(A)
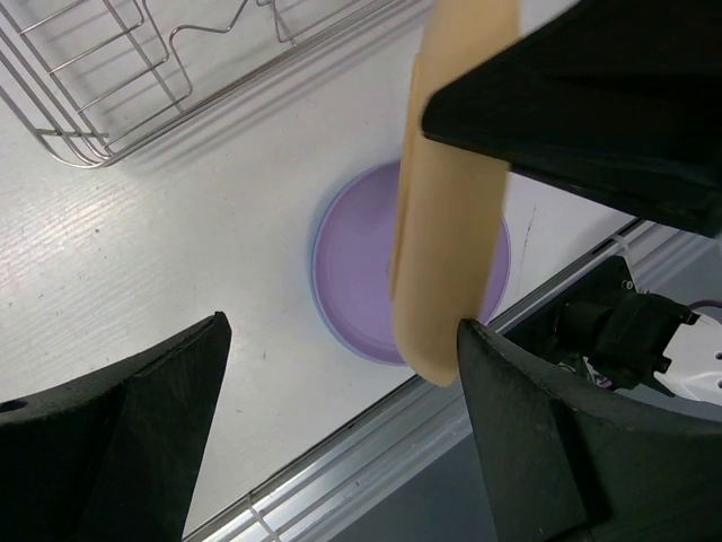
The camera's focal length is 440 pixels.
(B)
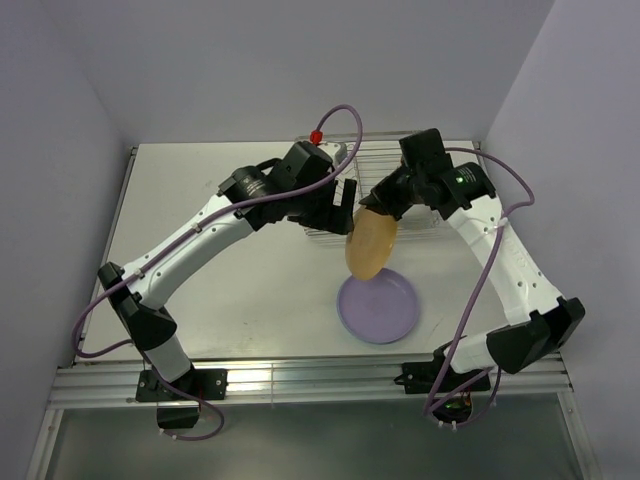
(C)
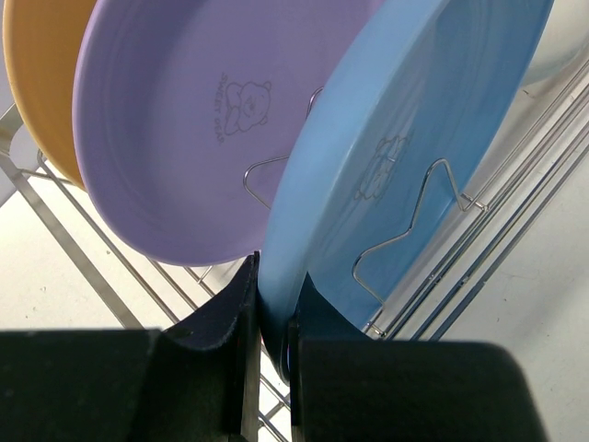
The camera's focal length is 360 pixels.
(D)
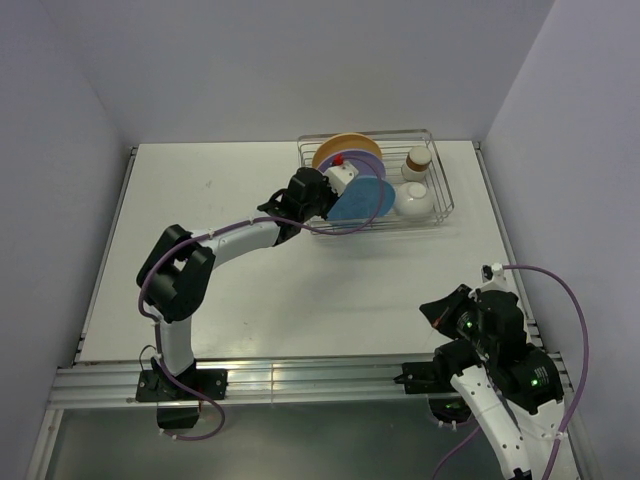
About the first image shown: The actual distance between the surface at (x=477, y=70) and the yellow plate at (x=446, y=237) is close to 5.0 cm.
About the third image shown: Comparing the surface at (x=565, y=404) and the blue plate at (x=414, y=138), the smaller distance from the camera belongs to the blue plate at (x=414, y=138).
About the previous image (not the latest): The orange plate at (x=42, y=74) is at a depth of 16.9 cm.
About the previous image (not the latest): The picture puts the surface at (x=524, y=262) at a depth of 24.7 cm.
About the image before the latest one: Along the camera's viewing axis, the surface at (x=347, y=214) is 17.2 cm out.
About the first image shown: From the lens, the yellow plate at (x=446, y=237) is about 14.4 cm away.
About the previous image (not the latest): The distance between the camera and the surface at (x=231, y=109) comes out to 20.2 cm.
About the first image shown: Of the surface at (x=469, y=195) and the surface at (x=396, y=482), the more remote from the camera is the surface at (x=396, y=482).
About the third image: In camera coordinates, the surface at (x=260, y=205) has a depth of 24.6 cm.
